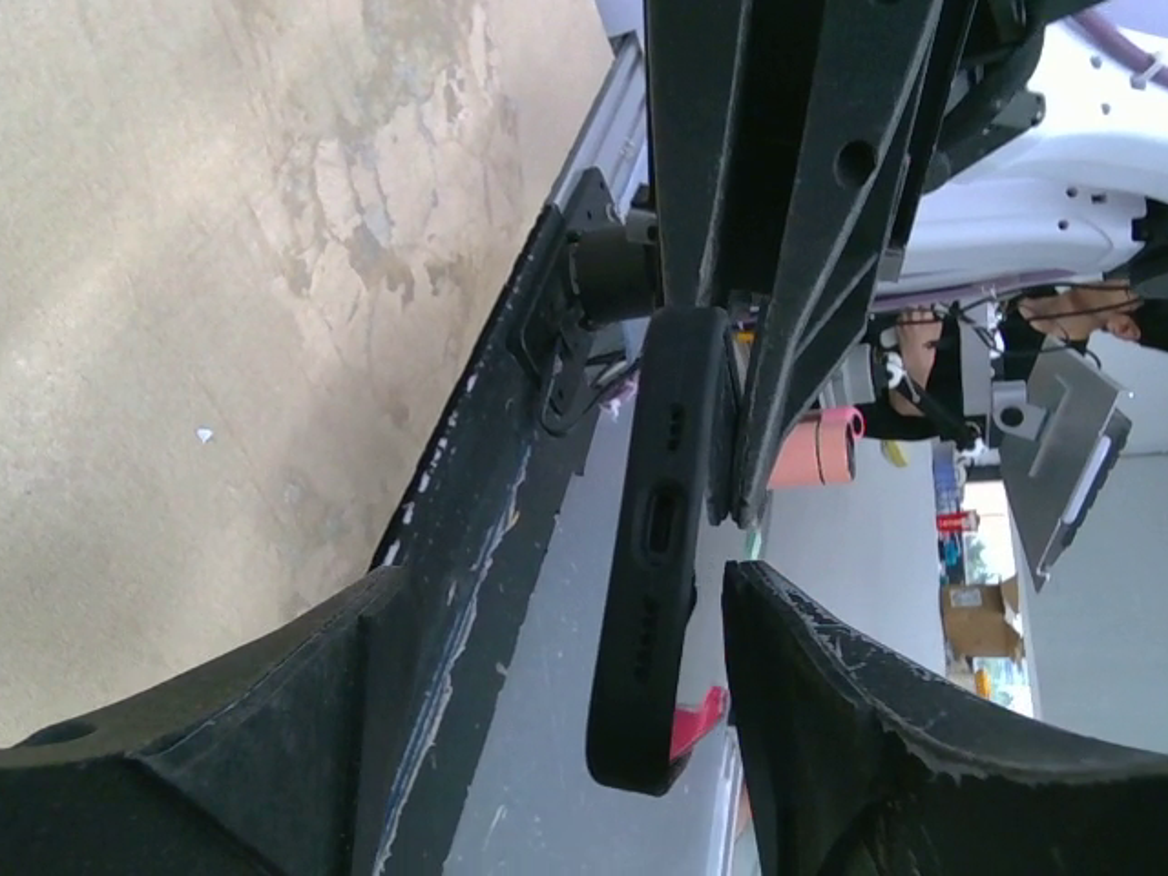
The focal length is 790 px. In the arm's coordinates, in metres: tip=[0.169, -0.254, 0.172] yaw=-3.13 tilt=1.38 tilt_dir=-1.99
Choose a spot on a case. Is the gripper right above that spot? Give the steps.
Case: pixel (656, 548)
Going straight down, the gripper lands at: (38, 600)
Gap right in the picture ≈ -0.024 m (measured in the arm's xy plane; from this camera angle, the point appears right of the landing spot)
Gap up in the picture ≈ 0.001 m
Picture right, in the arm's axes = (cos(yaw), sin(yaw)) = (cos(-3.13), sin(-3.13)) = (-1.000, -0.012)
Picture up, in the arm's axes = (-sin(yaw), cos(yaw)) = (0.012, -1.000)
Move = gap right × picture right + gap up × picture up = -0.024 × (-1.000, -0.012) + 0.001 × (0.012, -1.000) = (0.024, -0.001) m
Goal = tip + move = (0.169, -0.254) + (0.024, -0.001) = (0.193, -0.255) m
Distance to move = √(0.024² + (-0.001)²) = 0.024 m
Lined up (within 0.02 m)? 0.024 ≥ 0.02, so no
